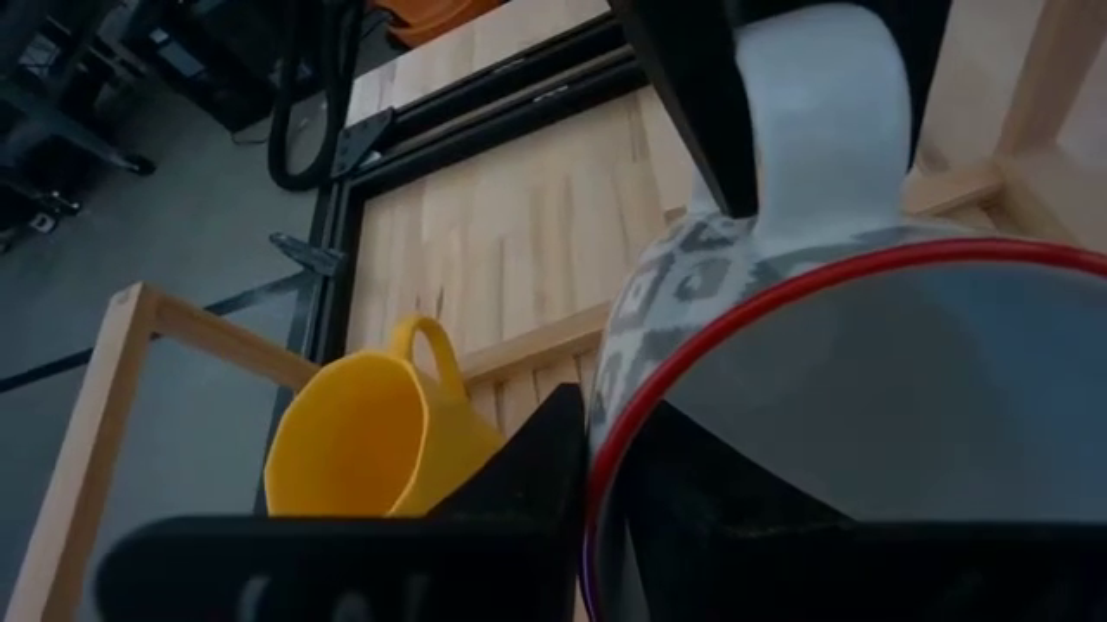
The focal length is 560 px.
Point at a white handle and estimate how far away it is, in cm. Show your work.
Position in the image: (820, 63)
Edges: (753, 132), (908, 117)
Span in pixels = sqrt((908 - 753)^2 + (132 - 117)^2) = 156 px
Actual span: about 1.9 cm
Distance from the camera = focal length * actual span / span in pixels = 560 * 1.9 / 156 = 6.8 cm
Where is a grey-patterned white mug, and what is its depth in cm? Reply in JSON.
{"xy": [870, 339], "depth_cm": 10.1}
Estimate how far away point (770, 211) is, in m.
0.075
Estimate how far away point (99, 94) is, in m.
3.309
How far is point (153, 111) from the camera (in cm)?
339.8
